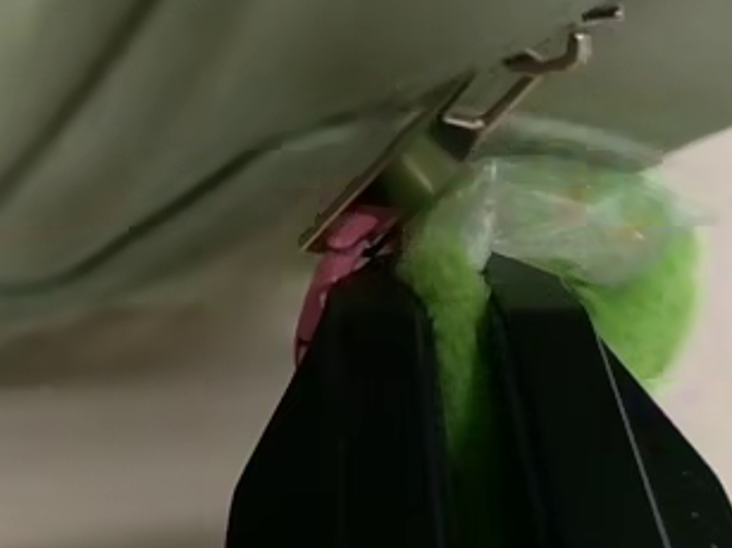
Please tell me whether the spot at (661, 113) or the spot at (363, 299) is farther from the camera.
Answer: the spot at (661, 113)
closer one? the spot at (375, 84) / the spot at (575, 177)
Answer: the spot at (375, 84)
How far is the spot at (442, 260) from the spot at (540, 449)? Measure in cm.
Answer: 1.9 cm
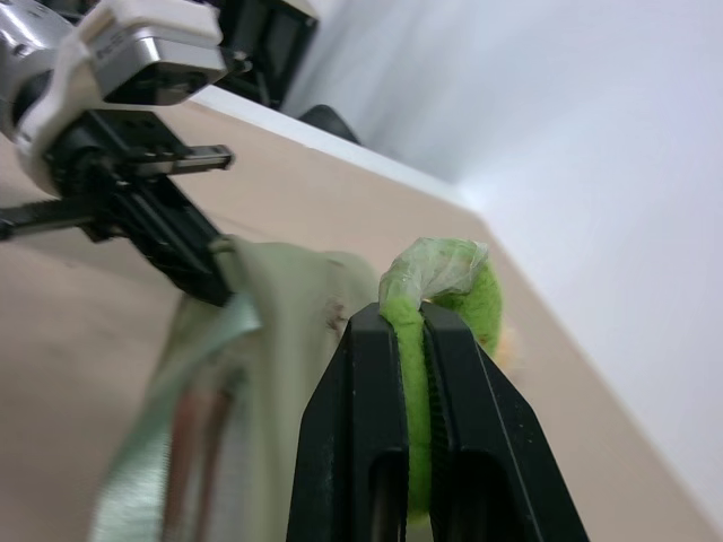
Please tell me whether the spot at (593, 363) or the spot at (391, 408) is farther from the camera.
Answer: the spot at (593, 363)
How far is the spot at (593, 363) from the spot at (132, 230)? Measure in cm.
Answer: 60.5 cm
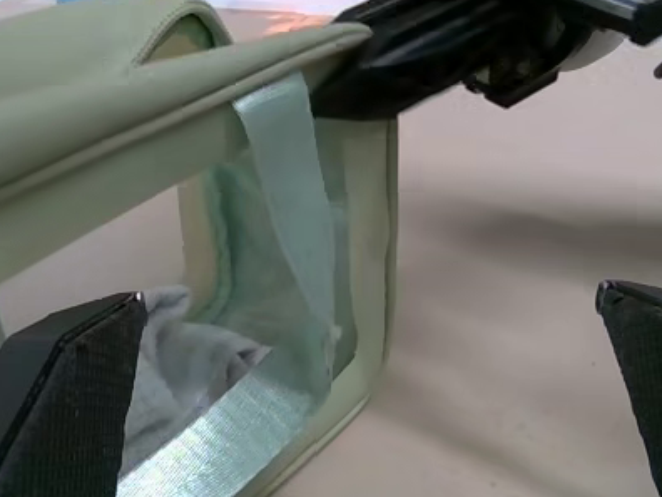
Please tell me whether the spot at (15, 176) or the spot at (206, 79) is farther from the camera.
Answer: the spot at (206, 79)
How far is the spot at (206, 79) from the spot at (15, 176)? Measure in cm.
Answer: 4.5 cm
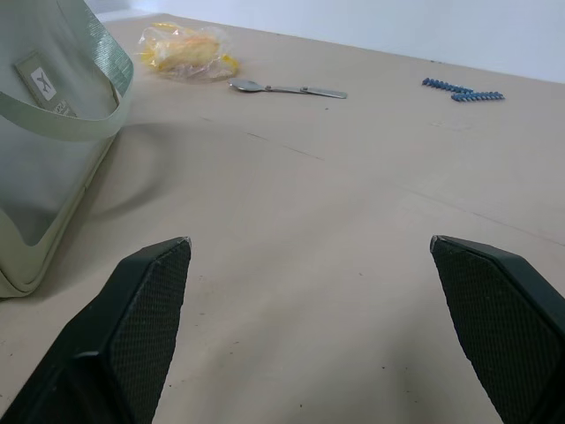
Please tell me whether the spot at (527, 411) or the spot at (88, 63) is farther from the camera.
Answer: the spot at (88, 63)
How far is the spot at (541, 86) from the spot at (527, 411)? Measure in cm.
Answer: 50.0 cm
